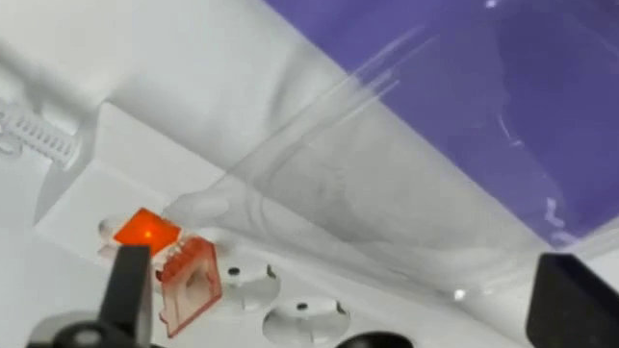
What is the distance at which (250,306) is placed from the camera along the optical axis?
30.6 centimetres

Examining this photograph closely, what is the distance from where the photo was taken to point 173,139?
0.28 meters

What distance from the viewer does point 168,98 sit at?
282 mm

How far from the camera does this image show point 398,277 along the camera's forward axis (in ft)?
1.11

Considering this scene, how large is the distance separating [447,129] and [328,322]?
10.1 cm

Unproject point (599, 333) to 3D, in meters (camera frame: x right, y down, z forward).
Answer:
(0.053, 0.030, 0.140)

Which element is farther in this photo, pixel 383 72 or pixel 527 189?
pixel 527 189

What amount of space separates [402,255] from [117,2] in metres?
0.19

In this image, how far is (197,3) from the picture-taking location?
10.16 inches

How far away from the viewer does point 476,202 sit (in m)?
0.34

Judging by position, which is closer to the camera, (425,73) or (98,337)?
(98,337)

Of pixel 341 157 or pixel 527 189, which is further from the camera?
pixel 527 189

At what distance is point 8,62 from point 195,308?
11.9 centimetres

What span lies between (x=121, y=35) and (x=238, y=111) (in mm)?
58

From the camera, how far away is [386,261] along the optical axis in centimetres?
34.4

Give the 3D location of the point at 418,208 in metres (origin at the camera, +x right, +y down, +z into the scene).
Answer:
(0.050, 0.016, 0.342)

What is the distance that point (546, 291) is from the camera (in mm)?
162

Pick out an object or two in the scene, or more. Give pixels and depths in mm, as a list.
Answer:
- power strip [303,324]: 325 mm
